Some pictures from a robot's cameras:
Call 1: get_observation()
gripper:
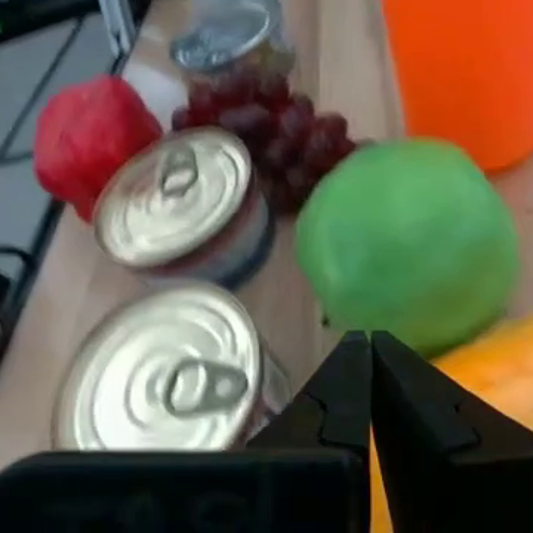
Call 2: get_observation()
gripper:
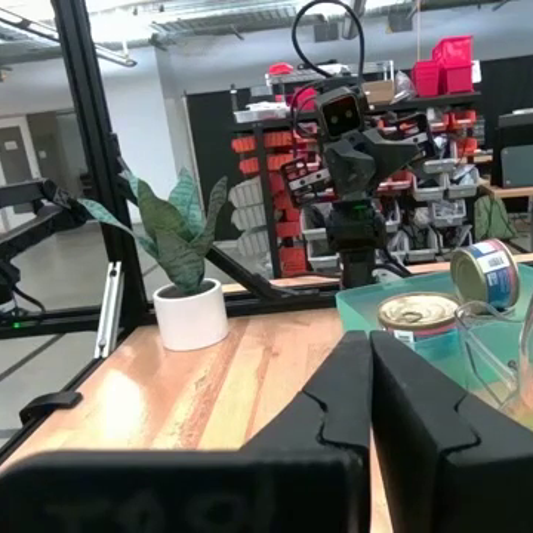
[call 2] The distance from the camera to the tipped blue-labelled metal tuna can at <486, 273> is 49.7 cm.
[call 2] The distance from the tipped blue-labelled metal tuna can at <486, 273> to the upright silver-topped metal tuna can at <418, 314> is 9.4 cm.
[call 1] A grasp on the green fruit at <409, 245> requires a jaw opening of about 6.7 cm.
